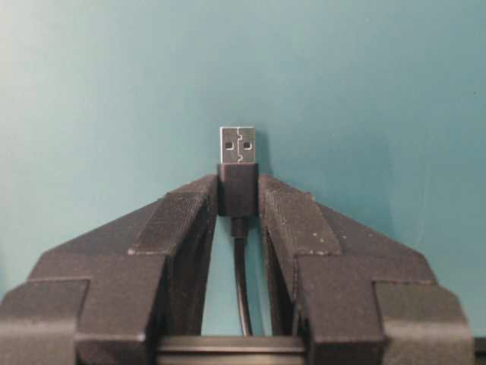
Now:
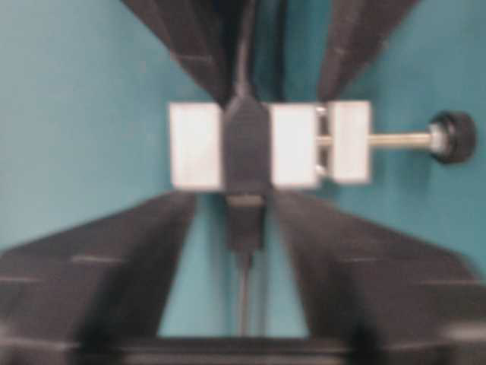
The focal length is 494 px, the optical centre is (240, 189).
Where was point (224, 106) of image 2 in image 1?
moved
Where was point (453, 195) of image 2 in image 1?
out of view
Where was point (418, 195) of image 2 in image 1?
out of view
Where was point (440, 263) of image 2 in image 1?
on the gripper
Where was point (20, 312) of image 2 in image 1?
on the gripper
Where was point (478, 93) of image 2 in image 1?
out of view
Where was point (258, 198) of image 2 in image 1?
moved
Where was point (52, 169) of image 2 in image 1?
out of view
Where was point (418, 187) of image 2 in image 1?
out of view
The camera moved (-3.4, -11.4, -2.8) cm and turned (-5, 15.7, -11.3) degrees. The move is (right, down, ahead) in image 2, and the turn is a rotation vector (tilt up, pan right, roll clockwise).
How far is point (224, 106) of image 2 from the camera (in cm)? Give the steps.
Match in image 1: it moved, so can't triangulate
Depth by eye ≈ 16.0 cm
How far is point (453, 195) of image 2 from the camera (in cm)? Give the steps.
Match in image 1: out of view, so can't triangulate
Depth by eye ≈ 18.8 cm
